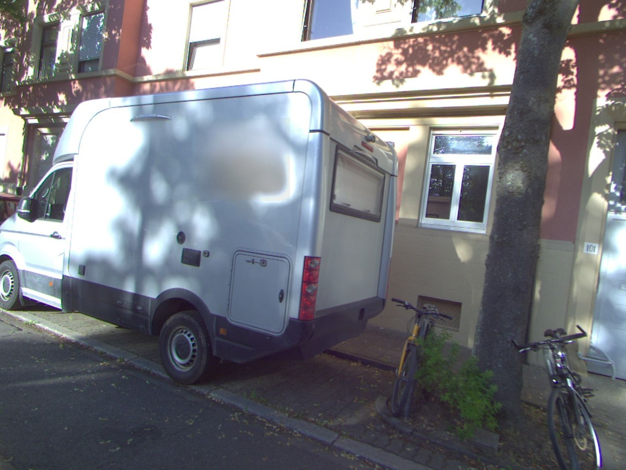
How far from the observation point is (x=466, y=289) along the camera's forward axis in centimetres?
631

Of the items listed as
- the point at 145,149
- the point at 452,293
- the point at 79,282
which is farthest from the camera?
the point at 452,293

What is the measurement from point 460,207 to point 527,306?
3.44m

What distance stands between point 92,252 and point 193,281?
1708 millimetres

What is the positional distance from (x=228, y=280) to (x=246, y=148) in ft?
3.86

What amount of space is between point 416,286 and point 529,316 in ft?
10.6

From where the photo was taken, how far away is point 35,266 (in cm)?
524

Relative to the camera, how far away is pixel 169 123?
13.1 ft

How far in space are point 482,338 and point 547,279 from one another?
1.32 metres

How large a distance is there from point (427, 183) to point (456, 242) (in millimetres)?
1184

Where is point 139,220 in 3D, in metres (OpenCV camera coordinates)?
(-1.86, -0.15, 4.21)

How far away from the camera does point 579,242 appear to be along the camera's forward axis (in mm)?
5650

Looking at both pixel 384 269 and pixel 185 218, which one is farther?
pixel 384 269

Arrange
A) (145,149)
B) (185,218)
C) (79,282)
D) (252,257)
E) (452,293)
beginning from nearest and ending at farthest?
(252,257)
(185,218)
(145,149)
(79,282)
(452,293)

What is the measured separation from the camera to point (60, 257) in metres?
4.92

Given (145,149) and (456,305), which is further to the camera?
(456,305)

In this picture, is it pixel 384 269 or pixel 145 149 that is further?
pixel 384 269

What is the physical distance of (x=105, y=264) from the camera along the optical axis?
14.6 feet

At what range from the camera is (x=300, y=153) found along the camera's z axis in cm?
324

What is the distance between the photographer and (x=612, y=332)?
18.7 ft

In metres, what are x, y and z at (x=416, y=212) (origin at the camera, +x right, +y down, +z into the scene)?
(1.85, -0.39, 6.89)

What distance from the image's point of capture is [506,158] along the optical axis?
3586 mm

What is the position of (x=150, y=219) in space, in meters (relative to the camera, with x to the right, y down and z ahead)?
(-1.71, -0.15, 4.12)
